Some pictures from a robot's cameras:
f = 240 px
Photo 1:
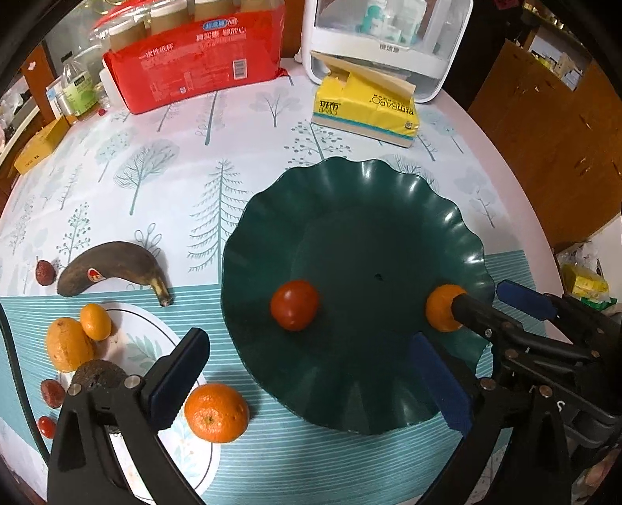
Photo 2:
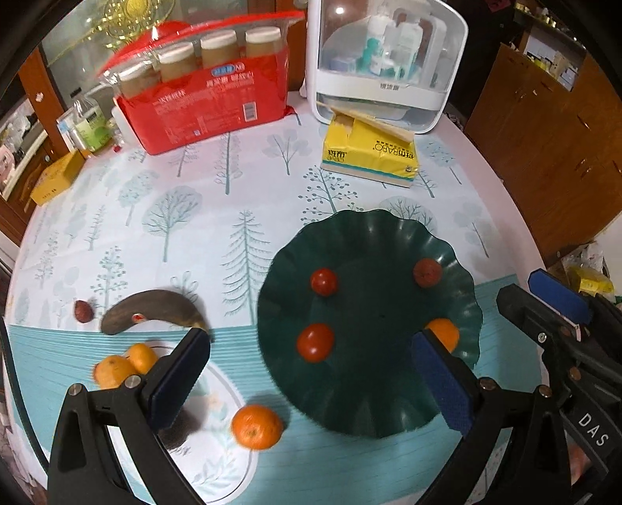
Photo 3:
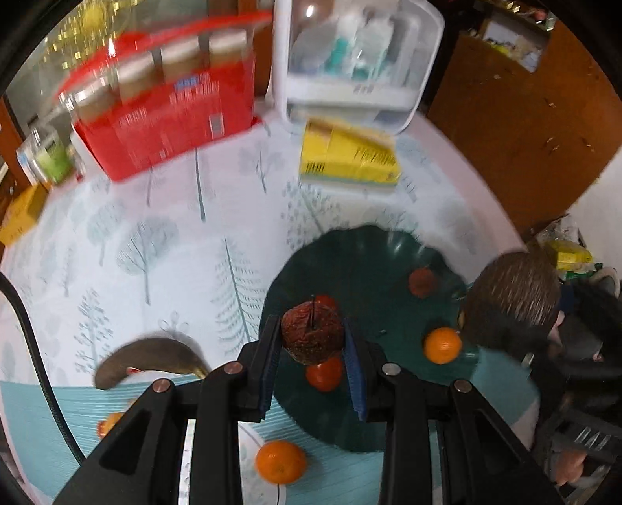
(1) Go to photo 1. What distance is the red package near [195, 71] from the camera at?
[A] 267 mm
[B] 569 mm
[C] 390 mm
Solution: [A]
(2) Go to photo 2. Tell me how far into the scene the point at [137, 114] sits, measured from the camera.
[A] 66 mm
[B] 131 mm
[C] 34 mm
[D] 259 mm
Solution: [D]
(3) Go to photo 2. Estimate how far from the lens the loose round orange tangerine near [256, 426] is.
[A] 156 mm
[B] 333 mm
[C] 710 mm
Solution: [A]
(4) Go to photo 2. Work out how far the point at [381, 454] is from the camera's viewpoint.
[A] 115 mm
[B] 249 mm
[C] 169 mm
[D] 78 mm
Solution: [C]
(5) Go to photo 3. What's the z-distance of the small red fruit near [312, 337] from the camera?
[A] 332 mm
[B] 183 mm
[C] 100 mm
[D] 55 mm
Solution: [C]
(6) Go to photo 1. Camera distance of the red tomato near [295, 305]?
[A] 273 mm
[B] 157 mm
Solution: [B]
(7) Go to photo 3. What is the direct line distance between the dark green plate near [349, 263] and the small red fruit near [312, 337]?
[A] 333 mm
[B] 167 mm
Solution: [B]
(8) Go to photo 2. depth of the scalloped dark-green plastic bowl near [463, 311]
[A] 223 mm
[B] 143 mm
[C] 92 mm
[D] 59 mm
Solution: [A]
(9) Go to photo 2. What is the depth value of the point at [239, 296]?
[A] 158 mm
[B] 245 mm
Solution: [B]
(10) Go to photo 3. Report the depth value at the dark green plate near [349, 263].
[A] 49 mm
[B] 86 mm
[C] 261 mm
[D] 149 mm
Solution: [C]
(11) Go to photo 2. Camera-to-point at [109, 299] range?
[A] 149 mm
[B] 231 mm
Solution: [B]
